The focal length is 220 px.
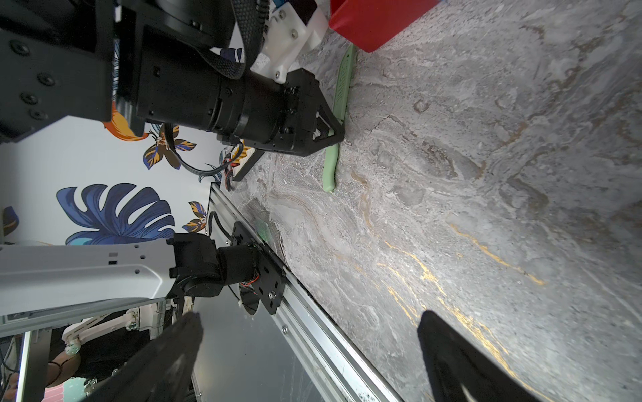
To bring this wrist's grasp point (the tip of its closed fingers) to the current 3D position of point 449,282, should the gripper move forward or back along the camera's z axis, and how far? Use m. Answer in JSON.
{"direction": "forward", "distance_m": 0.093}

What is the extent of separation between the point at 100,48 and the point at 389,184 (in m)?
0.235

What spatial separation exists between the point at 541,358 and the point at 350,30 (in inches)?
11.11

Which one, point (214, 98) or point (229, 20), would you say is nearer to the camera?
point (229, 20)

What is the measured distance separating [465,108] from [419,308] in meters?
0.167

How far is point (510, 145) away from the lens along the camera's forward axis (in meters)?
0.162

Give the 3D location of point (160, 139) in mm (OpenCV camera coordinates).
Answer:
(-354, -126, 527)

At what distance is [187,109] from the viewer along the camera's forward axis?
0.567 feet

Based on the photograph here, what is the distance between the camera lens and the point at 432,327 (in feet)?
0.290

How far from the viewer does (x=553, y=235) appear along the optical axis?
0.475 feet

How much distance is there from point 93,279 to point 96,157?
1.114 feet

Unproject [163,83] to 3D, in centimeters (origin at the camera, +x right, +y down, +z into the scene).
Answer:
(-10.3, -7.3, 15.7)

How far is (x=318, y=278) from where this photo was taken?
0.307 metres

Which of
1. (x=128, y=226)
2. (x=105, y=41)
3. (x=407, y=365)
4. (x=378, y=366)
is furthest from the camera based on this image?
(x=128, y=226)

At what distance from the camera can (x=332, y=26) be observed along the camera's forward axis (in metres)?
0.211

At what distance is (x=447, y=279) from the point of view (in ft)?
0.622

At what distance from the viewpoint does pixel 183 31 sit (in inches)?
5.60

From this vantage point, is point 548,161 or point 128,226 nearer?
point 548,161

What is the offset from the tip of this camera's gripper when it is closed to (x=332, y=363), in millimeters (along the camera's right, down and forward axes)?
(26, 143, 184)

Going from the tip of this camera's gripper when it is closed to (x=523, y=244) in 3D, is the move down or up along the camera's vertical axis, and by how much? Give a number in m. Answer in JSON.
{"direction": "up", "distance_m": 0.020}

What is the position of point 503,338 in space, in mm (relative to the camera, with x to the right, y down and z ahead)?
(138, 95, 161)

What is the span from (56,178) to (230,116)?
50.0cm

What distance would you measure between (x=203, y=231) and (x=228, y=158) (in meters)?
0.273

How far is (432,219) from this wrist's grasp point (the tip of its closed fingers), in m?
0.153

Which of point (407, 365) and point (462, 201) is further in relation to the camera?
point (407, 365)

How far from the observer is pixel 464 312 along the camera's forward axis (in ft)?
0.587

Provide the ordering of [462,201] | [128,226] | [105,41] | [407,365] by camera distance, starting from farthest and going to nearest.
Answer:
[128,226]
[407,365]
[462,201]
[105,41]
